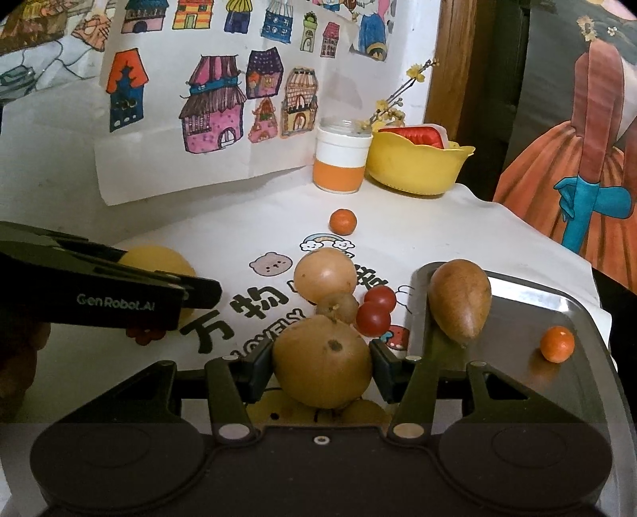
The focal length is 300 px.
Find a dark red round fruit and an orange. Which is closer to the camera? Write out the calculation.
Dark red round fruit: at (372, 316), depth ≈ 20.2 cm
Orange: at (343, 221), depth ≈ 32.1 cm
Comparison: 20.2 < 32.1
Closer to the camera: dark red round fruit
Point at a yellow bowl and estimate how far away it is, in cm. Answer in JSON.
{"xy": [403, 166], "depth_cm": 43.0}
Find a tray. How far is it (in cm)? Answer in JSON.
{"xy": [522, 316], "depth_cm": 23.8}
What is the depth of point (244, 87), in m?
0.279
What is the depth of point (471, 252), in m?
0.344
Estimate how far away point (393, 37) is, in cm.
44.4
